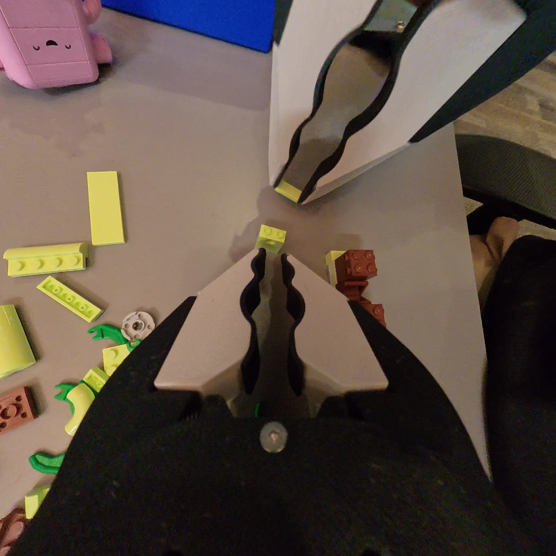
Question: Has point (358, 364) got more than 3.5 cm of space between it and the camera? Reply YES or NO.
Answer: YES

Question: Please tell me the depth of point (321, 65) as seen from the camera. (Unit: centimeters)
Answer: 8.8 cm

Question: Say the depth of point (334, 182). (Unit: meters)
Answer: 0.124 m

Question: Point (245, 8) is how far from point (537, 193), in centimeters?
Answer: 35.8 cm

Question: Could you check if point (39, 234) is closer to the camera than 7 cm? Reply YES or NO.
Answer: NO

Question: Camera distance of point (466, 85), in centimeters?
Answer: 8.2 cm

